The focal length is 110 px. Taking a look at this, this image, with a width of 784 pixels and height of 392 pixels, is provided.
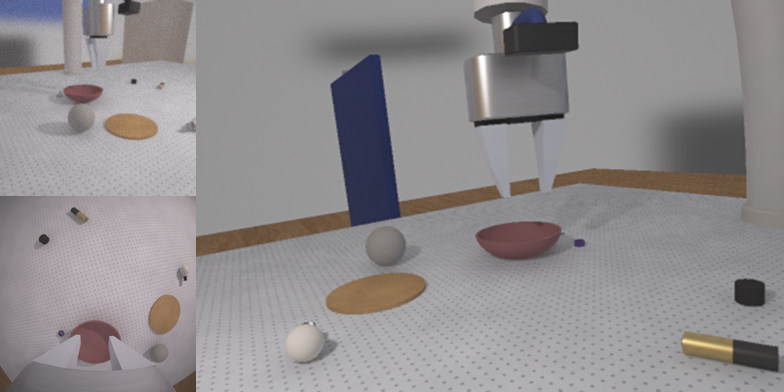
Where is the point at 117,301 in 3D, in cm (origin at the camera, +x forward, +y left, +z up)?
(21.4, -4.0, -1.5)

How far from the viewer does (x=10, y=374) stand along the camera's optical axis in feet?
0.766

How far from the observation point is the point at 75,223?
0.654ft

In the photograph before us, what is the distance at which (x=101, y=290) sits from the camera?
0.696 ft

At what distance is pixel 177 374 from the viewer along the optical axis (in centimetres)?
24.1

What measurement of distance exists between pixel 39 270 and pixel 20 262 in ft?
0.210

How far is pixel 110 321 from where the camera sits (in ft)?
0.713

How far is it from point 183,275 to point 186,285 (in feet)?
0.123

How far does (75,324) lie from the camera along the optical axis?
0.217 metres

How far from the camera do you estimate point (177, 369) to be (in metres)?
0.238

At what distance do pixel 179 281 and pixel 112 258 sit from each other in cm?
18.1

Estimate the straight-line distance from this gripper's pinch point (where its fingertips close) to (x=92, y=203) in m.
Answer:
0.293

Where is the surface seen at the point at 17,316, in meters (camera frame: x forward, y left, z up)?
(0.214, 0.208, -0.058)

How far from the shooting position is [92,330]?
0.214 m

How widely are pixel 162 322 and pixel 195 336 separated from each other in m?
0.186

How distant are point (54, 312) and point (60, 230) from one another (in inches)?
7.29

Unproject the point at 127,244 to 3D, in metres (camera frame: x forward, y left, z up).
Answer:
(0.205, -0.063, 0.105)

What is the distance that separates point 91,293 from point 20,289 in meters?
0.175

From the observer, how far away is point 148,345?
224mm

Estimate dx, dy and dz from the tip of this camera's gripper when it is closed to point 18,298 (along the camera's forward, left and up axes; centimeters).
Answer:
(7.1, 19.3, 5.3)
